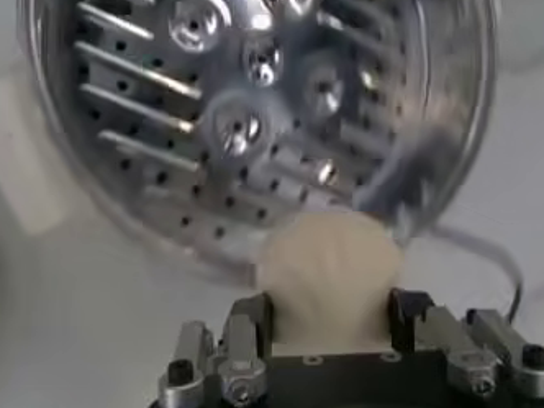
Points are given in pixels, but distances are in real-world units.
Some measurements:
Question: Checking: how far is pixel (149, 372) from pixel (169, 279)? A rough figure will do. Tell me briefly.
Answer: As the crow flies, pixel (149, 372) to pixel (169, 279) is 91 mm.

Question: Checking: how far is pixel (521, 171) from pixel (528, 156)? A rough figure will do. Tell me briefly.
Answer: As the crow flies, pixel (521, 171) to pixel (528, 156) is 21 mm.

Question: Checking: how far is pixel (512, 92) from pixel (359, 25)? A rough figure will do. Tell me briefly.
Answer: As the crow flies, pixel (512, 92) to pixel (359, 25) is 326 mm.

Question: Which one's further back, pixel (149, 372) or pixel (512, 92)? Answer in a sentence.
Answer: In terms of distance to the camera, between pixel (149, 372) and pixel (512, 92) the larger belongs to pixel (512, 92).

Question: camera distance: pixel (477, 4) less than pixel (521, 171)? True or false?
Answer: true

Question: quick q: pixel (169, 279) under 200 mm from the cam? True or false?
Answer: false

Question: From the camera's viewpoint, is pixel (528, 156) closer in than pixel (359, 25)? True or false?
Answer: false

